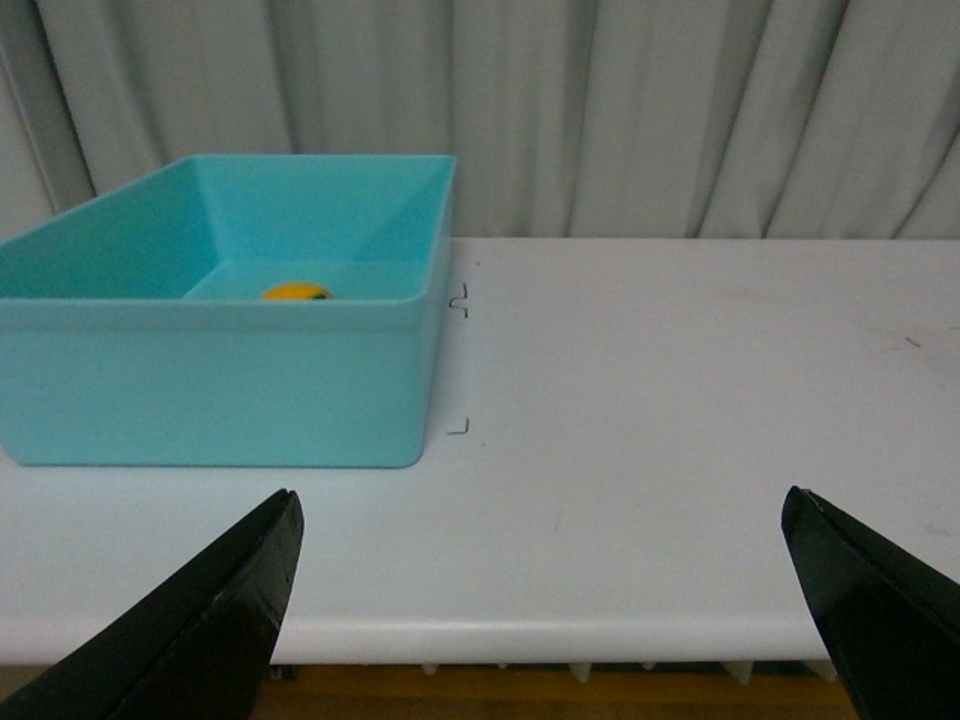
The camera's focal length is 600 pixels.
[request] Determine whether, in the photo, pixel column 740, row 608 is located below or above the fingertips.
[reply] below
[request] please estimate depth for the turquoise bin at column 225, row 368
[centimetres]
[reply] 30.2
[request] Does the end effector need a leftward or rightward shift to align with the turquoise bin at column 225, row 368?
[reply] left
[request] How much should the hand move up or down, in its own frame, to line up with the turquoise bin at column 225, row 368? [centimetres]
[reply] down by 8.1
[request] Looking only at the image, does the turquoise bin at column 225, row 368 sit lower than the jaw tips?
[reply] no
